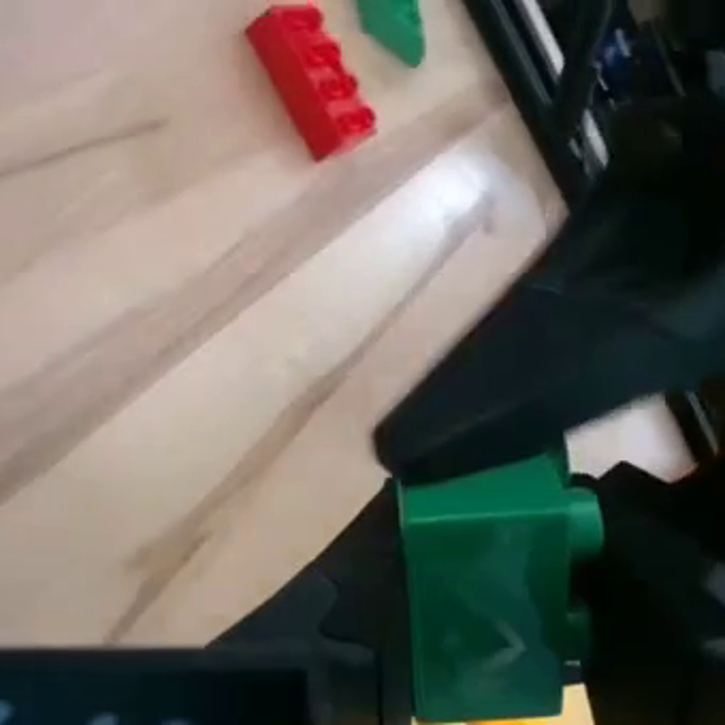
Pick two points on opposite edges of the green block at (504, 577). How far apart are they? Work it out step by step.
Physical span ≈ 3.1 cm
Edges: (496, 468), (516, 719)
Apparent span = √((516 − 496)² + (719 − 468)²) = 252 px
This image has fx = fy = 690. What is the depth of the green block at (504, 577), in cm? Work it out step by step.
Depth = focal length × physical span ÷ apparent span = 690 × 3.1 ÷ 252 = 8.5 cm
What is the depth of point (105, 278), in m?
0.207
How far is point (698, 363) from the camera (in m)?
0.087
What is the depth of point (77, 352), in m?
0.193
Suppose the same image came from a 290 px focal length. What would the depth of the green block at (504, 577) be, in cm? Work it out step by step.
Depth = focal length × physical span ÷ apparent span = 290 × 3.1 ÷ 252 = 3.6 cm
